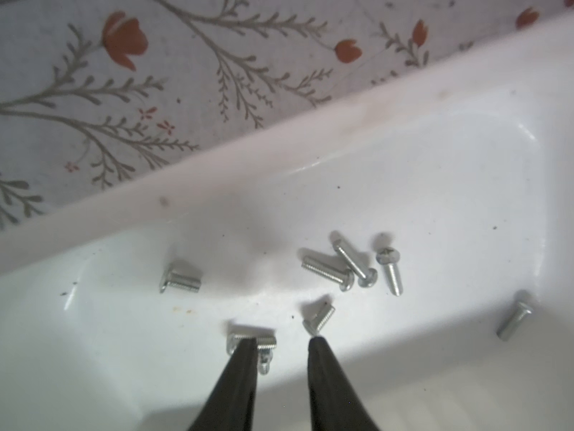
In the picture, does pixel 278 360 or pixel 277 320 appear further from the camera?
pixel 277 320

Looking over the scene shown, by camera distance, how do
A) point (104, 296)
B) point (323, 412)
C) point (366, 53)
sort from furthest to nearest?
point (104, 296) > point (366, 53) > point (323, 412)

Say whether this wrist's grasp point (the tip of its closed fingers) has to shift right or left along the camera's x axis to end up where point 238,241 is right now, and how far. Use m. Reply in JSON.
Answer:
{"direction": "left", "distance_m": 0.021}

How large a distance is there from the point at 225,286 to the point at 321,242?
4.5 centimetres

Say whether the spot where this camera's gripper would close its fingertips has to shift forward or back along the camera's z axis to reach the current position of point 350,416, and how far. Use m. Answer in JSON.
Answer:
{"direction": "back", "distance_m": 0.039}

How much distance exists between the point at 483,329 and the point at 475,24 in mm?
126

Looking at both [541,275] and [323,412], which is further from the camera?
[541,275]

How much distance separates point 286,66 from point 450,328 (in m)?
0.13

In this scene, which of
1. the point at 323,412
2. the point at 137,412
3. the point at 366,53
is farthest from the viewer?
the point at 137,412

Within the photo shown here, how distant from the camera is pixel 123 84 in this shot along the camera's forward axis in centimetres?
8.5

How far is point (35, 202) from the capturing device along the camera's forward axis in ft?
0.31

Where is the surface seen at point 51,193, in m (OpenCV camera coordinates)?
(-0.091, -0.008, 0.094)

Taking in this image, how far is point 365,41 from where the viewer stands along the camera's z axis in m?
0.08

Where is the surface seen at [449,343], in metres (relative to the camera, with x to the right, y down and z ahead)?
(0.082, 0.060, 0.121)

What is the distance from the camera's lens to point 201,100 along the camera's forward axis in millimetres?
87

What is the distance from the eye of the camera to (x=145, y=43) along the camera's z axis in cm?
8.2

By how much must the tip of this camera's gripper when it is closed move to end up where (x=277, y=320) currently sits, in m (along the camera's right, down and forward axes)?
(-0.006, -0.005, 0.016)

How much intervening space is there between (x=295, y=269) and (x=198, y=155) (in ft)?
0.19

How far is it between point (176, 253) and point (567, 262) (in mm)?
174

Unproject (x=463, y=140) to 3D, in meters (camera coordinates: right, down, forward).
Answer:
(0.068, -0.027, 0.093)

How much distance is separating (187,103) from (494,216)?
13.1 centimetres

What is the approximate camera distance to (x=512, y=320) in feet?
0.39

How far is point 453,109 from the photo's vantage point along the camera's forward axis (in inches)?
3.54

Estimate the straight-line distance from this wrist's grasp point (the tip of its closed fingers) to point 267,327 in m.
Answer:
0.02

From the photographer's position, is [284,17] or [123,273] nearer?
[284,17]

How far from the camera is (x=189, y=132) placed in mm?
90

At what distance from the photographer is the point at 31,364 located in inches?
4.25
